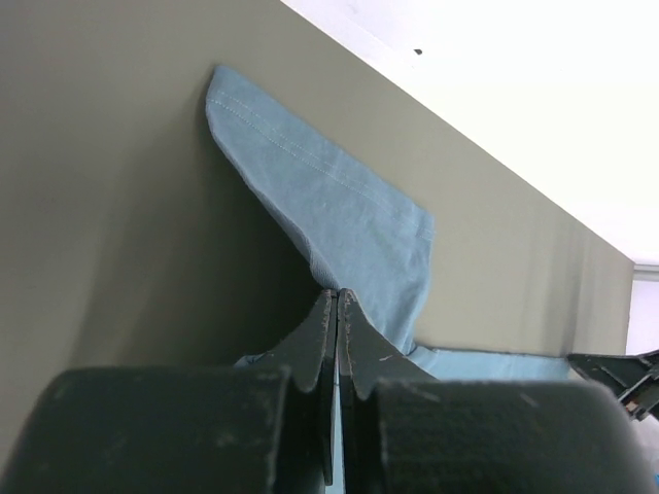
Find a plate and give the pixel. not in view
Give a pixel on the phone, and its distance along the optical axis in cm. not in this picture
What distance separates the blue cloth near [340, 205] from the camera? about 26.1 cm
